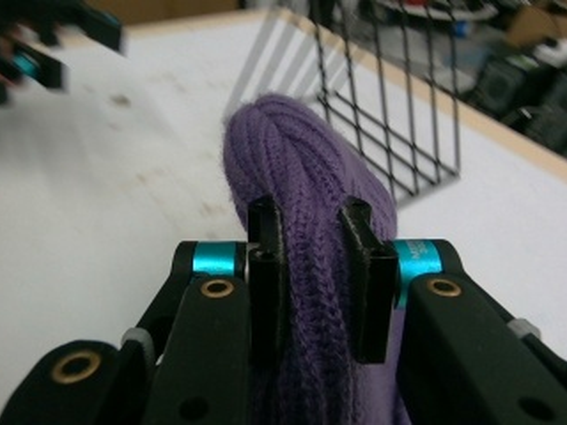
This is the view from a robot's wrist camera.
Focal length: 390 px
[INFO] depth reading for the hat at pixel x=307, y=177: 11 centimeters
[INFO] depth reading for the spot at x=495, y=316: 7 centimeters
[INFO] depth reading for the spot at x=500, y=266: 31 centimeters
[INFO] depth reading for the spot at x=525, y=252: 32 centimeters
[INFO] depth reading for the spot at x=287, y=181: 11 centimeters
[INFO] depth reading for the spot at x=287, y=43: 60 centimeters
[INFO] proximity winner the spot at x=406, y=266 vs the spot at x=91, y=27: The spot at x=406, y=266
